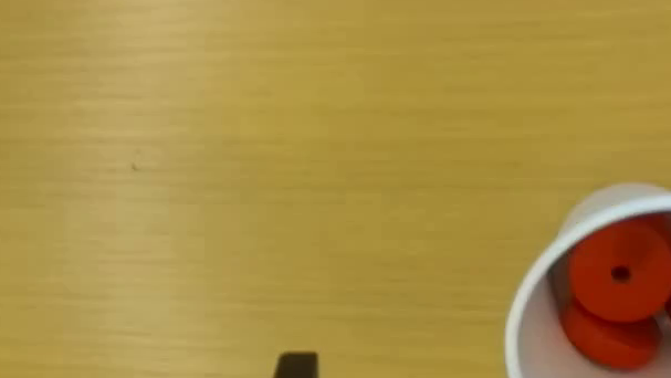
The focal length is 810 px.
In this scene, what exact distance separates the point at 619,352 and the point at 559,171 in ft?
0.244

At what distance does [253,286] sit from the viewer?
354mm

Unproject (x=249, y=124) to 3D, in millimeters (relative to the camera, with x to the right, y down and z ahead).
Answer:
(-35, -26, 340)

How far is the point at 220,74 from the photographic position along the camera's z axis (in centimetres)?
33.9

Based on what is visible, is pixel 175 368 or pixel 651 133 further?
pixel 175 368

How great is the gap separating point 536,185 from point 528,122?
0.082 ft

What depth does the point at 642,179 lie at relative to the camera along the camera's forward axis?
1.004 feet

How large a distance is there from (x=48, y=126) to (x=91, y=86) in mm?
28

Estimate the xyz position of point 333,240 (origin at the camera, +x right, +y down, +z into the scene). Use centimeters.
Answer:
(-0.1, 2.2, 34.1)

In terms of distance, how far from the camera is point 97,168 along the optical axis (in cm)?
36.1

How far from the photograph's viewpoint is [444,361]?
0.339 metres

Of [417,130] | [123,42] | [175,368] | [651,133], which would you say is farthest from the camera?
[175,368]

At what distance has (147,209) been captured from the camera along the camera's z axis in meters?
0.360

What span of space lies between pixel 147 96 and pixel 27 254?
98 mm

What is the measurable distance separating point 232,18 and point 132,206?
0.094 meters

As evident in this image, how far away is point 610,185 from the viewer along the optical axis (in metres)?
0.309

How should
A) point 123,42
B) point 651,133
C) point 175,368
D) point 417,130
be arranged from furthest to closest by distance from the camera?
1. point 175,368
2. point 123,42
3. point 417,130
4. point 651,133

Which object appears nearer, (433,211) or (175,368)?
(433,211)

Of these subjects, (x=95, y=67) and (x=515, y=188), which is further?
(x=95, y=67)

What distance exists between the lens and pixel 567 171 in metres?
0.312

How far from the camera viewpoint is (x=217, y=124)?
0.344 m

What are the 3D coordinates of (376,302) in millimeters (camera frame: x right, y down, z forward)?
(17, 48, 341)

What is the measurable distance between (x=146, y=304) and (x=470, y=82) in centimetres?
17.5
